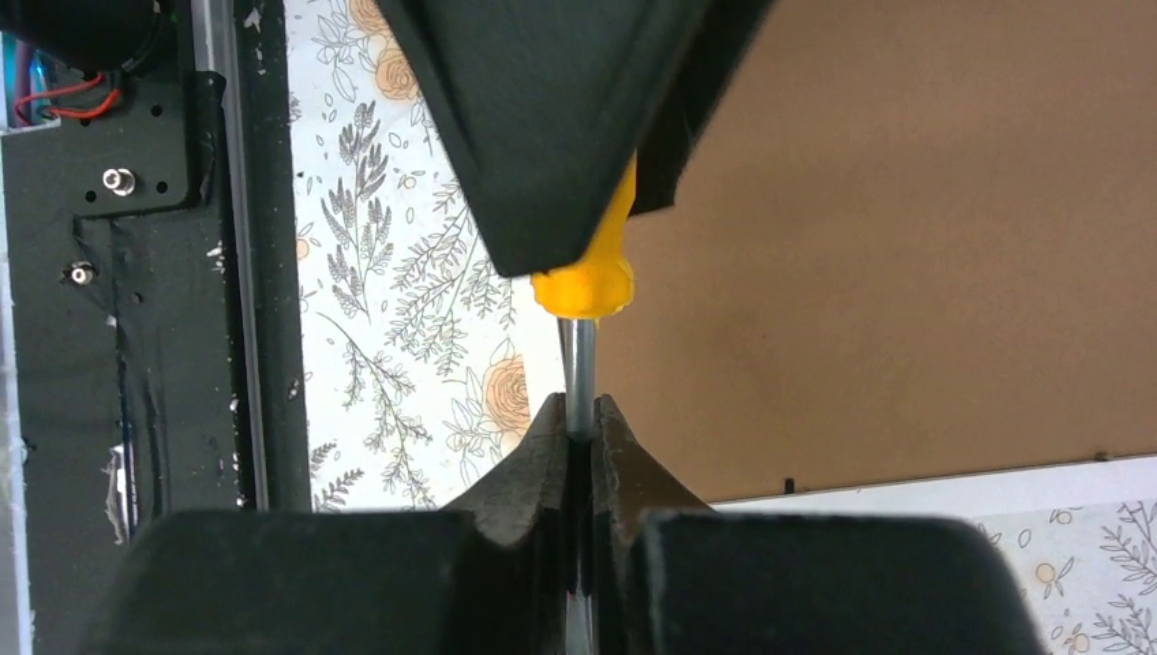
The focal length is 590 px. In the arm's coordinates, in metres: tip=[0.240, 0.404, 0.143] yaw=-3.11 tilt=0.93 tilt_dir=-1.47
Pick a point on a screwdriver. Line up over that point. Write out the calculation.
Screwdriver: at (584, 289)
Where the gripper would land: (607, 388)
Error right in the picture ~ 0.007 m, after correcting for the viewing angle (in raw pixels, the point is left of the landing spot)
Error up in the picture ~ 0.022 m
Picture right, in the arm's axes = (cos(yaw), sin(yaw)) = (cos(-3.11), sin(-3.11)) = (-1.000, -0.032)
Picture up, in the arm's axes = (-sin(yaw), cos(yaw)) = (0.032, -1.000)
Move = error right * picture right + error up * picture up = 0.007 * (-1.000, -0.032) + 0.022 * (0.032, -1.000) = (-0.006, -0.022) m
Target = tip + move = (0.240, 0.404) + (-0.006, -0.022) = (0.234, 0.382) m
Distance to move = sqrt((-0.006)**2 + (-0.022)**2) = 0.023 m
Lined up already (within 0.02 m)? 0.023 >= 0.02, so no
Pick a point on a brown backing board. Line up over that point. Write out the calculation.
Brown backing board: at (886, 328)
Where the gripper would land: (607, 388)
Error right in the picture ~ 0.121 m
Error up in the picture ~ 0.025 m
Picture right, in the arm's axes = (cos(yaw), sin(yaw)) = (cos(-3.11), sin(-3.11)) = (-1.000, -0.032)
Picture up, in the arm's axes = (-sin(yaw), cos(yaw)) = (0.032, -1.000)
Move = error right * picture right + error up * picture up = 0.121 * (-1.000, -0.032) + 0.025 * (0.032, -1.000) = (-0.120, -0.029) m
Target = tip + move = (0.240, 0.404) + (-0.120, -0.029) = (0.120, 0.375) m
Distance to move = sqrt((-0.120)**2 + (-0.029)**2) = 0.123 m
Lined up already (within 0.02 m)? 0.123 >= 0.02, so no
